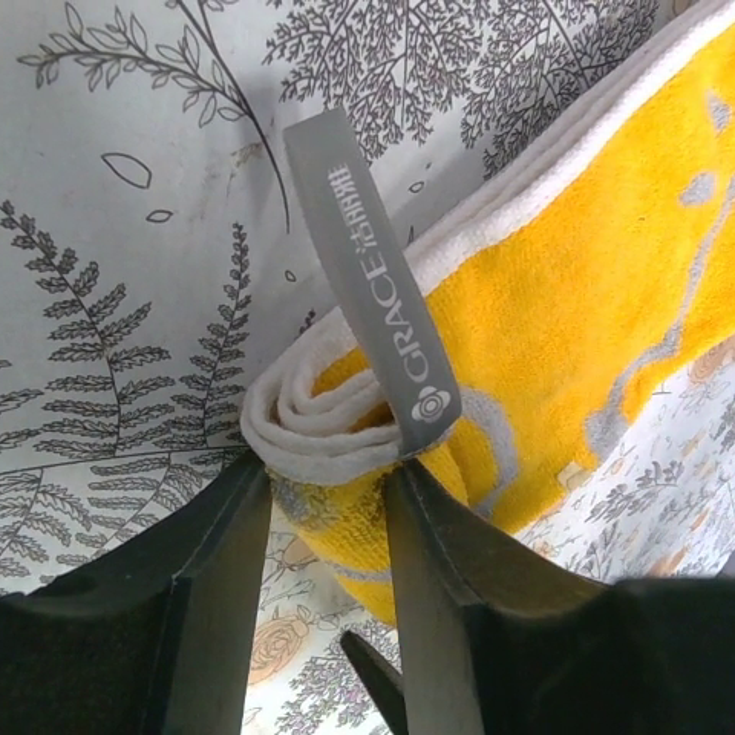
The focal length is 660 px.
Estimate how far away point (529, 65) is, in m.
0.144
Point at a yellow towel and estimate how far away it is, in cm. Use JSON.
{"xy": [688, 198], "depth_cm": 18.9}
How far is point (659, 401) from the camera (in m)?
0.299
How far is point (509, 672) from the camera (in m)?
0.050
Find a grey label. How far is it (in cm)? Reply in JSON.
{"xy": [375, 290], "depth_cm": 11.8}
